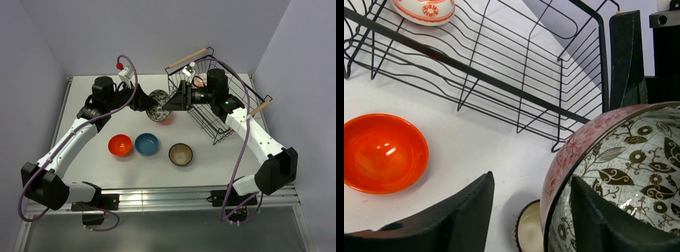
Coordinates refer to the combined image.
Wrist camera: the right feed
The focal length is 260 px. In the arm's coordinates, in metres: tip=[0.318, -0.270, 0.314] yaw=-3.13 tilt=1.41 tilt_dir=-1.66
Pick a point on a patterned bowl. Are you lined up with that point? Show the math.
Patterned bowl: at (643, 168)
Spot straight below the gripper: (531, 180)
Gap right in the picture ≈ 0.074 m
Gap up in the picture ≈ 0.018 m
Picture right, in the arm's axes = (cos(yaw), sin(yaw)) = (cos(-3.13), sin(-3.13)) = (-1.000, -0.012)
Picture up, in the arm's axes = (-sin(yaw), cos(yaw)) = (0.012, -1.000)
Move = gap right × picture right + gap up × picture up = 0.074 × (-1.000, -0.012) + 0.018 × (0.012, -1.000) = (-0.074, -0.019) m
New position = tip + move = (0.318, -0.270) + (-0.074, -0.019) = (0.244, -0.289) m
Length of the move = √((-0.074)² + (-0.019)²) = 0.076 m
Lined up (within 0.02 m)? 0.076 ≥ 0.02, so no
